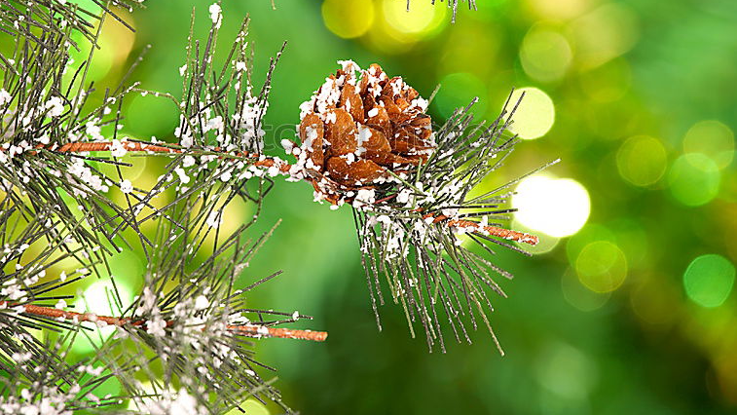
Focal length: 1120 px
[request] How far does the camera sit from the brown branch near (225, 155)?
[reply] 32.9 cm
[request] Give an estimate of the distance between the pine cone near (361, 132) and the brown branch near (225, 155).
[reply] 4.1 cm
[request] Estimate depth: the pine cone near (361, 132).
[reply] 32.2 cm
[request] Distance of the surface at (18, 342) from camera < 20 cm? (yes/no)
[reply] no
[request] please estimate depth for the surface at (383, 155)
[reply] 32.5 cm
